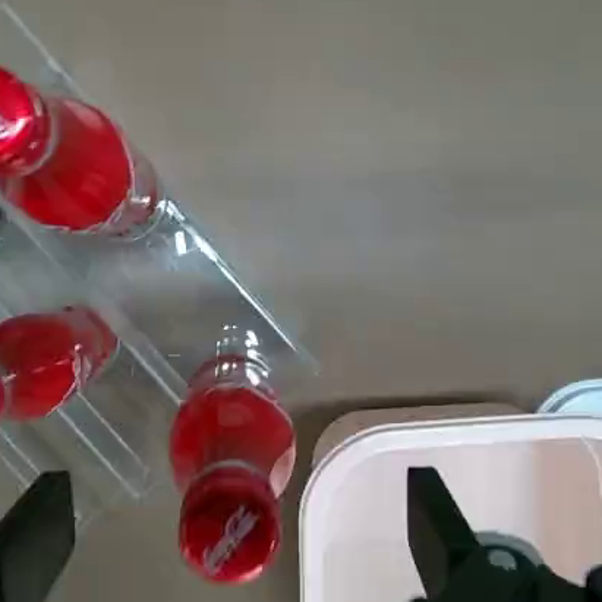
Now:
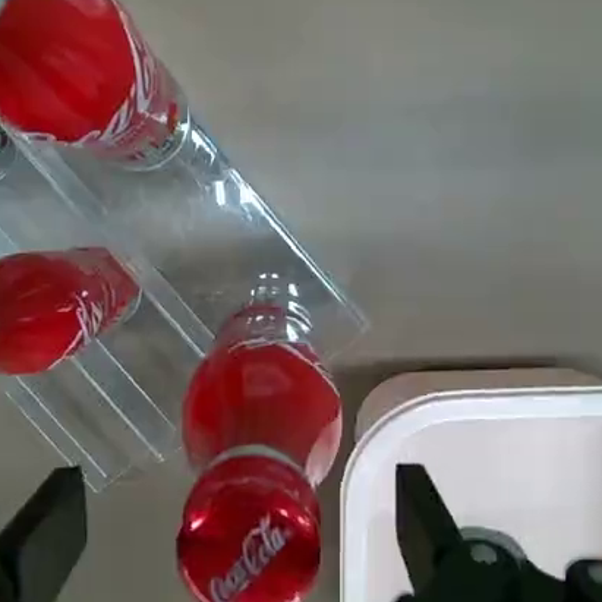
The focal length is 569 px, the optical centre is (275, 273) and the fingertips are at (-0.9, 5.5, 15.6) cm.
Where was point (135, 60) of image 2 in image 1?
[131, 167]
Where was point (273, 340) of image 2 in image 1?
[240, 384]
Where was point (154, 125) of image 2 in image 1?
[138, 207]
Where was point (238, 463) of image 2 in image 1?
[219, 472]
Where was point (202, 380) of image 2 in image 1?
[185, 415]
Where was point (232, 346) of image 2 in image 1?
[208, 389]
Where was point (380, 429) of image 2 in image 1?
[332, 457]
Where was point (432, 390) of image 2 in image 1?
[378, 423]
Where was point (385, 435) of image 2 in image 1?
[337, 462]
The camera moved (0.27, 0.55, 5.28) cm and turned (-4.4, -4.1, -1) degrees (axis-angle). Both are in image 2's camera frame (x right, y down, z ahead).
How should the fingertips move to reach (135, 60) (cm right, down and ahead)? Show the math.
In image 1: (131, 167)
Lens distortion: small
Corrected for the turn = (131, 167) rotated by (4.4, 4.1, 1) degrees = (174, 121)
Parallax in y = 121 − 60 = 61 px
Pixels from centre = 121 − 273 = -152 px
Depth = (focal length × move down − pixels from centre × move ahead) ÷ parallax = (569 × 0.55 − (-152) × 5.28) ÷ 61 = (312.95 − (-802.56)) ÷ 61 = 1115.51 ÷ 61 = 18.3 cm
Right of the camera = (x − centre x) × depth ÷ focal length = (135 − 275) × 18.3 ÷ 569 = -4.5 cm
Down from the camera = (y − centre y) × depth ÷ focal length = (60 − 273) × 18.3 ÷ 569 = -6.9 cm
Offset = (right, down, depth) − fingertips = (-4.5, -6.9, 18.3) − (-0.9, 5.5, 15.6) = (-3.6, -12.4, 2.7) cm
Between the fingers? no
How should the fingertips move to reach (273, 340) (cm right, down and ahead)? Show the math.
In image 1: (240, 384)
Lens distortion: small
Corrected for the turn = (240, 384) rotated by (4.4, 4.1, 1) degrees = (279, 339)
Parallax in x = 279 − 273 = 6 px, too small to triangulate
Estimated depth ≈ 18.8 cm
Right of the camera = (x − centre x) × depth ÷ focal length = (273 − 275) × 18.8 ÷ 569 = -0.1 cm
Down from the camera = (y − centre y) × depth ÷ focal length = (340 − 273) × 18.8 ÷ 569 = 2.2 cm
Offset = (right, down, depth) − fingertips = (-0.1, 2.2, 18.8) − (-0.9, 5.5, 15.6) = (0.8, -3.3, 3.2) cm
Between the fingers? no
